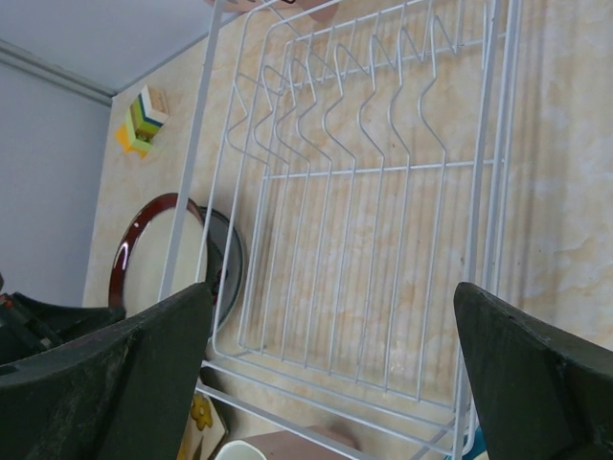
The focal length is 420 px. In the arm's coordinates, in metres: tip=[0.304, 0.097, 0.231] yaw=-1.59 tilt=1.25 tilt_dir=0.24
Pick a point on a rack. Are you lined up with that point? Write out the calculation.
Rack: at (359, 187)
Where the gripper would land if lowered vertically: (506, 327)
Gap right in the picture ≈ -0.130 m
Gap up in the picture ≈ 0.146 m
Picture right, in the arm's axes = (cos(yaw), sin(yaw)) = (cos(-1.59), sin(-1.59)) = (-0.019, -1.000)
Picture up, in the arm's axes = (-sin(yaw), cos(yaw)) = (1.000, -0.019)
Move = gap right × picture right + gap up × picture up = -0.130 × (-0.019, -1.000) + 0.146 × (1.000, -0.019) = (0.148, 0.127) m
Goal = tip + move = (0.304, 0.097) + (0.148, 0.127) = (0.452, 0.224) m
Distance to move = √(0.148² + 0.127²) = 0.195 m
Lined up (within 0.02 m)? 0.195 ≥ 0.02, so no
